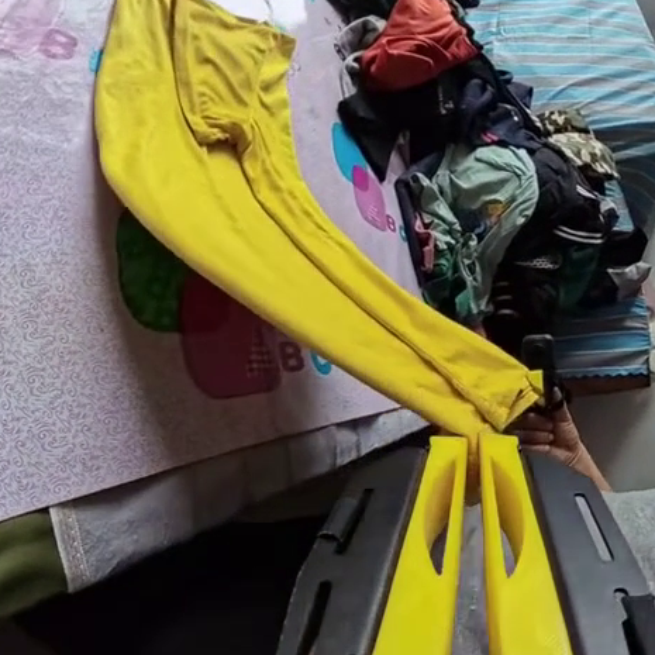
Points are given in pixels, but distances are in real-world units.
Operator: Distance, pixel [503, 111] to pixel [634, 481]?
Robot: 175.8 cm.
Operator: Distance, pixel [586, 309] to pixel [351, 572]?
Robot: 134.8 cm.
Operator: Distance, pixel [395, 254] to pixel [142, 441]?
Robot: 61.3 cm.
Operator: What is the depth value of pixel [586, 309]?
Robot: 112.6 cm.
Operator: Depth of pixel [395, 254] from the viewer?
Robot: 79.0 cm.
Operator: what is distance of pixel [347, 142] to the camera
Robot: 70.7 cm.
